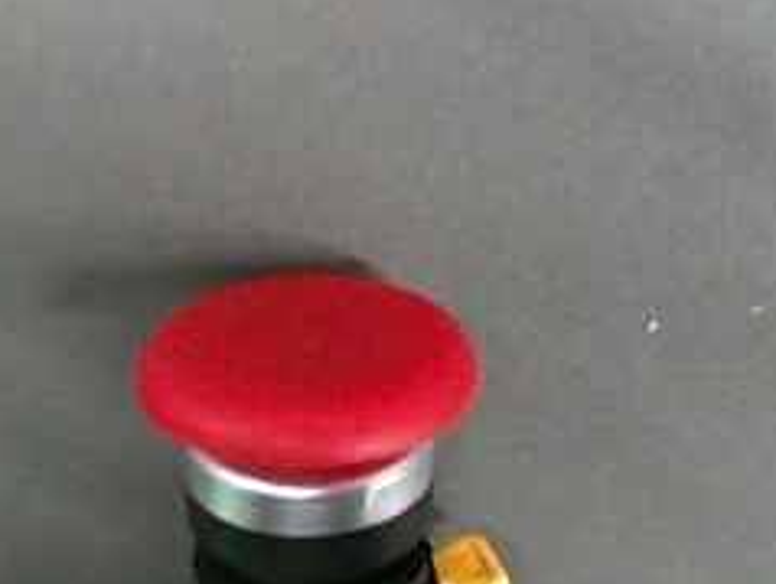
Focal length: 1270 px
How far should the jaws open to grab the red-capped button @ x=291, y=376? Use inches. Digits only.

1.5

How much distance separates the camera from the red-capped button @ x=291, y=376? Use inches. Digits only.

5.3

